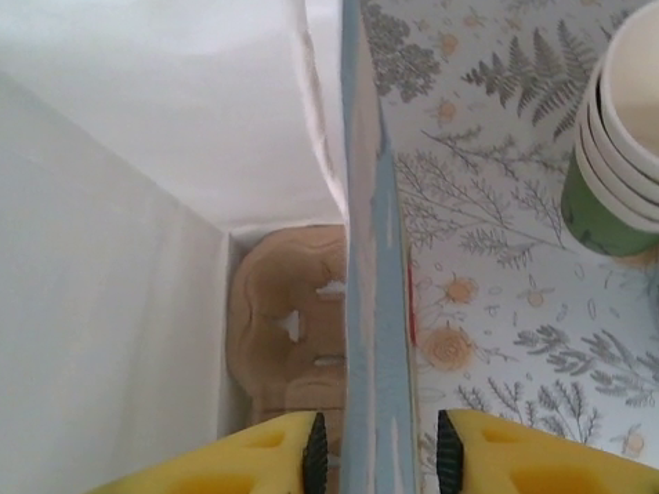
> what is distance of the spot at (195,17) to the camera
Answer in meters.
0.14 m
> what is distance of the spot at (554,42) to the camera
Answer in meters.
0.38 m
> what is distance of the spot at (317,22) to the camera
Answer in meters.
0.14 m
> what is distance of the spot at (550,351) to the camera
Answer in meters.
0.33 m
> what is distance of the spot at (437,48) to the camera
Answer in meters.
0.40 m
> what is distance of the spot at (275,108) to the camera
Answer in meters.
0.19 m
